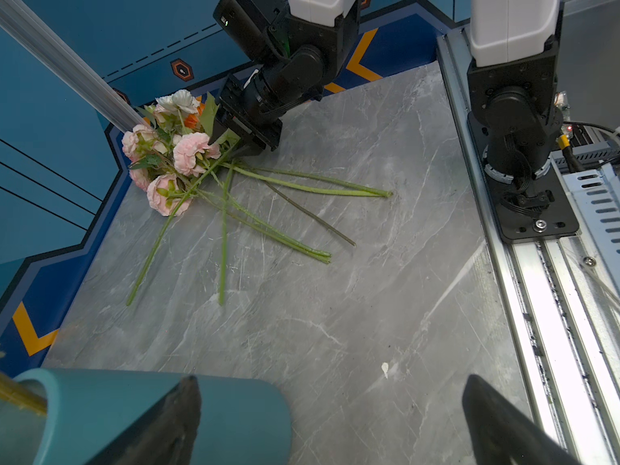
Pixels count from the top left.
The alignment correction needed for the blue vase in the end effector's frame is 17.4 cm to the left and 7.1 cm down.
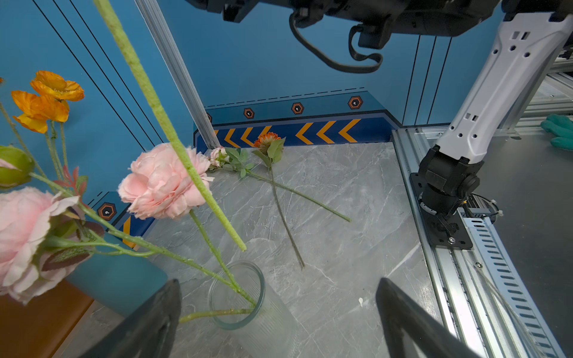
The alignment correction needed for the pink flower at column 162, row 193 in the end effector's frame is 9.4 cm to the left and 0.2 cm up.
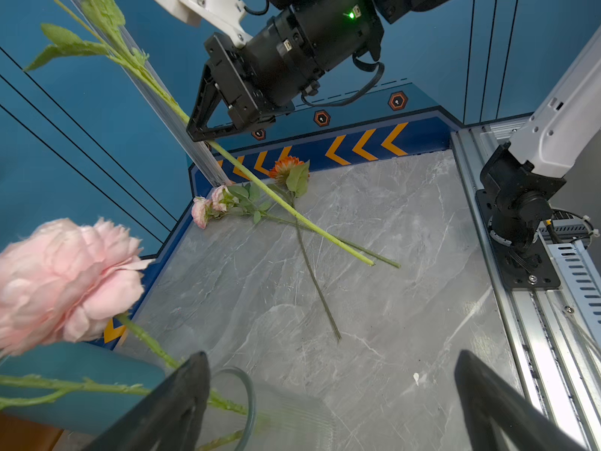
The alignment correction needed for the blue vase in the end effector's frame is 32.5 cm to the left and 27.5 cm down.
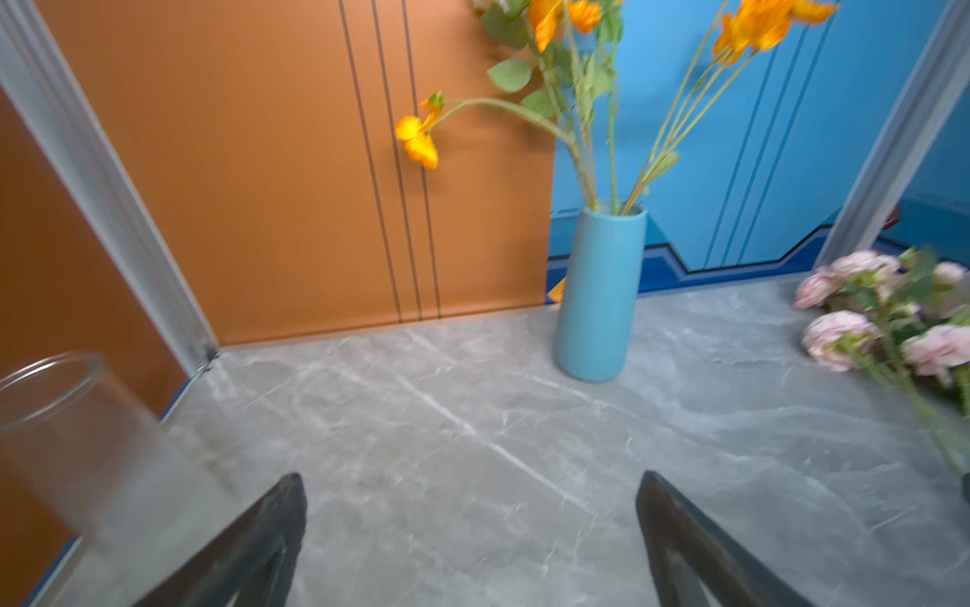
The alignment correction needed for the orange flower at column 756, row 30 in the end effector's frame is 24.7 cm to the right and 14.8 cm up.
